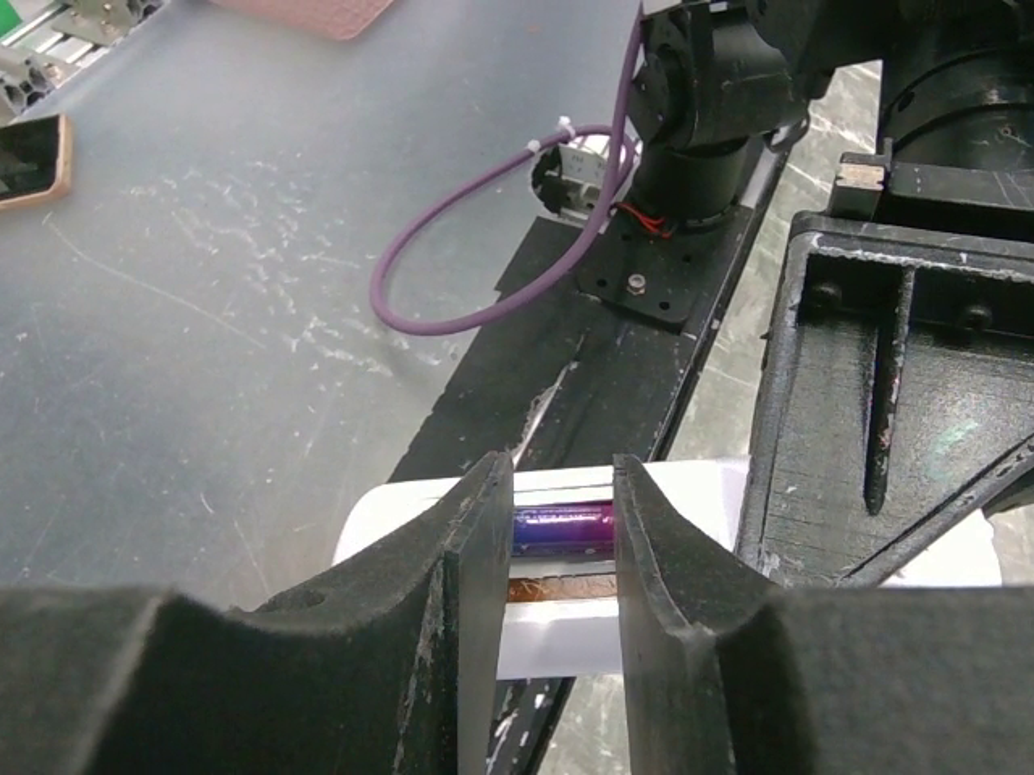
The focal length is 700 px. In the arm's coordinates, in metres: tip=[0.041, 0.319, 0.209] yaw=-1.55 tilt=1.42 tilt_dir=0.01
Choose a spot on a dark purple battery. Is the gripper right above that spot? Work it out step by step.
Dark purple battery: at (558, 532)
Going straight down, the gripper lands at: (560, 484)
Error right in the image ≈ 0.000 m
Error up in the image ≈ -0.011 m
Image right, in the arm's axes = (cos(yaw), sin(yaw)) = (cos(-1.55), sin(-1.55)) = (0.021, -1.000)
Image up, in the arm's axes = (-sin(yaw), cos(yaw)) = (1.000, 0.021)
Move = error right × image right + error up × image up = 0.000 × (0.021, -1.000) + (-0.011) × (1.000, 0.021) = (-0.011, 0.000) m
Target = tip + move = (0.041, 0.319) + (-0.011, 0.000) = (0.030, 0.319) m
Distance to move = √((-0.011)² + 0.000²) = 0.011 m
Lined up (within 0.02 m)? 0.011 < 0.02, so yes
